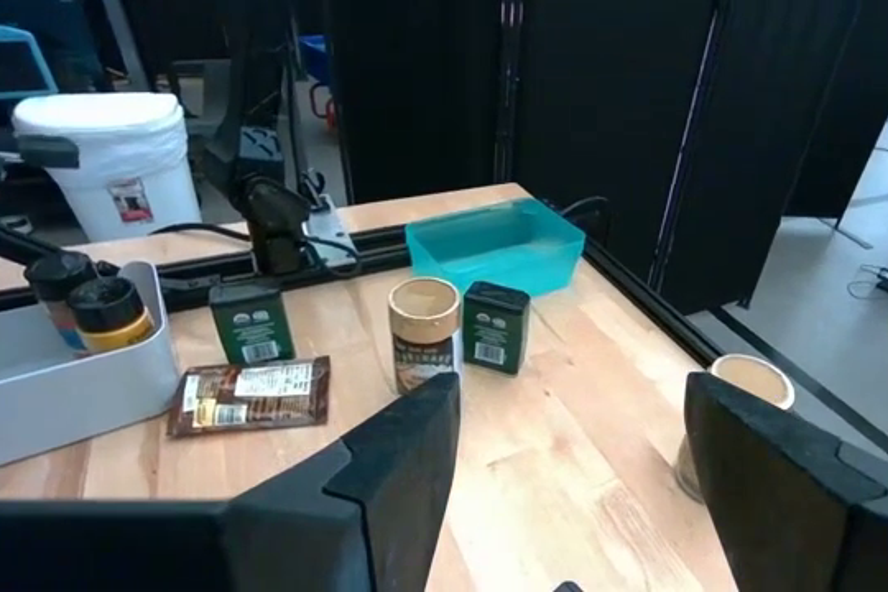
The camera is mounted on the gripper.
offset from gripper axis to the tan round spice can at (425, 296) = 9.1 centimeters to the left, 9.8 centimeters down
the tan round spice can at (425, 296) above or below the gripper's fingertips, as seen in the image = above
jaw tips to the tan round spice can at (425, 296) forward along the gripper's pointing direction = 31.8 centimeters
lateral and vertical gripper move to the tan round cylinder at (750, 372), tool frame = 15.5 centimeters to the right, 13.0 centimeters down
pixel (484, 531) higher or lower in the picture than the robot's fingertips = lower
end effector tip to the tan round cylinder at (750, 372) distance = 31.8 centimeters
